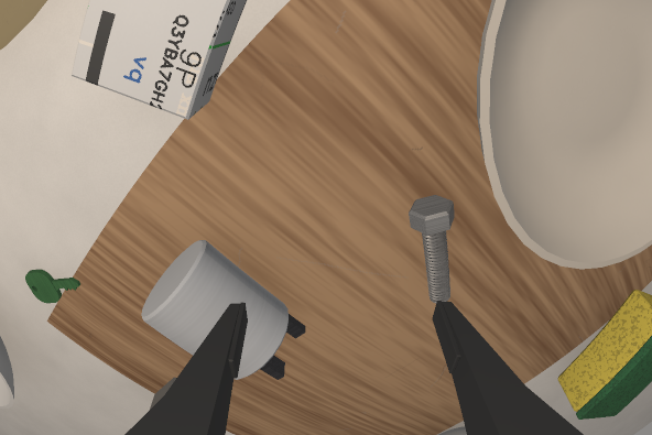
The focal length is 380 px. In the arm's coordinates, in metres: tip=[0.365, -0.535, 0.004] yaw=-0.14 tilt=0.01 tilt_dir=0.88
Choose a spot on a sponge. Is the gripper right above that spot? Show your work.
Sponge: at (623, 357)
Going straight down, the gripper lands at: (336, 250)
Gap right in the image ≈ 0.182 m
Gap up in the image ≈ -0.072 m
Image right, in the arm's axes = (cos(yaw), sin(yaw)) = (cos(-0.14), sin(-0.14)) = (0.990, -0.140)
Image up, in the arm's axes = (-sin(yaw), cos(yaw)) = (0.140, 0.990)
Move = gap right × image right + gap up × image up = 0.182 × (0.990, -0.140) + (-0.072) × (0.140, 0.990) = (0.170, -0.097) m
Goal = tip + move = (0.365, -0.535) + (0.170, -0.097) = (0.535, -0.632) m
Length of the move = √(0.170² + (-0.097)²) = 0.196 m
Lined up (within 0.02 m)? 0.196 ≥ 0.02, so no
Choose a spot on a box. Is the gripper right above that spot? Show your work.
Box: at (169, 8)
Going straight down, the gripper lands at: (336, 250)
Gap right in the image ≈ -0.050 m
Gap up in the image ≈ 0.095 m
Image right, in the arm's axes = (cos(yaw), sin(yaw)) = (cos(-0.14), sin(-0.14)) = (0.990, -0.140)
Image up, in the arm's axes = (-sin(yaw), cos(yaw)) = (0.140, 0.990)
Move = gap right × image right + gap up × image up = -0.050 × (0.990, -0.140) + 0.095 × (0.140, 0.990) = (-0.036, 0.101) m
Goal = tip + move = (0.365, -0.535) + (-0.036, 0.101) = (0.329, -0.434) m
Length of the move = √((-0.036)² + 0.101²) = 0.107 m
Lined up (within 0.02 m)? 0.107 ≥ 0.02, so no
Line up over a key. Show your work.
Key: at (49, 285)
Going straight down, the gripper lands at: (336, 250)
Gap right in the image ≈ -0.151 m
Gap up in the image ≈ -0.028 m
Image right, in the arm's axes = (cos(yaw), sin(yaw)) = (cos(-0.14), sin(-0.14)) = (0.990, -0.140)
Image up, in the arm's axes = (-sin(yaw), cos(yaw)) = (0.140, 0.990)
Move = gap right × image right + gap up × image up = -0.151 × (0.990, -0.140) + (-0.028) × (0.140, 0.990) = (-0.153, -0.007) m
Goal = tip + move = (0.365, -0.535) + (-0.153, -0.007) = (0.212, -0.542) m
Length of the move = √((-0.153)² + (-0.007)²) = 0.153 m
Already lined up (within 0.02 m)? 0.153 ≥ 0.02, so no
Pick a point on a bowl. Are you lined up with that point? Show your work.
Bowl: at (604, 86)
Going straight down, the gripper lands at: (336, 250)
Gap right in the image ≈ 0.109 m
Gap up in the image ≈ 0.077 m
Image right, in the arm's axes = (cos(yaw), sin(yaw)) = (cos(-0.14), sin(-0.14)) = (0.990, -0.140)
Image up, in the arm's axes = (-sin(yaw), cos(yaw)) = (0.140, 0.990)
Move = gap right × image right + gap up × image up = 0.109 × (0.990, -0.140) + 0.077 × (0.140, 0.990) = (0.119, 0.061) m
Goal = tip + move = (0.365, -0.535) + (0.119, 0.061) = (0.484, -0.474) m
Length of the move = √(0.119² + 0.061²) = 0.134 m
Lined up (within 0.02 m)? 0.134 ≥ 0.02, so no
